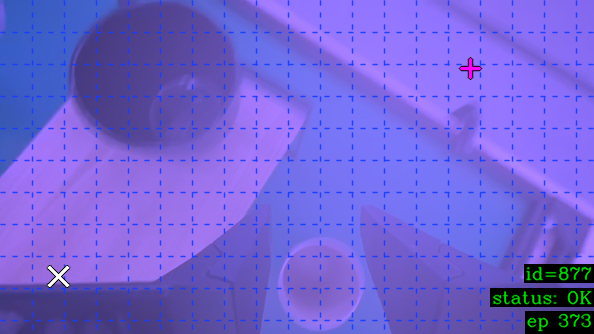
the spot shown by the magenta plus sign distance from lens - 132.2 cm
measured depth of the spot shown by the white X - 24.9 cm
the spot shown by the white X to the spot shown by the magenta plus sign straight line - 153.8 cm
